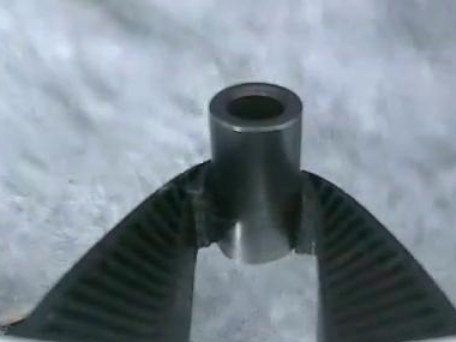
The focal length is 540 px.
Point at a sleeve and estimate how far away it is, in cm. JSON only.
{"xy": [253, 150], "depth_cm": 10.5}
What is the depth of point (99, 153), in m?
0.20
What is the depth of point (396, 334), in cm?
8.0
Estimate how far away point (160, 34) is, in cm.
17.3
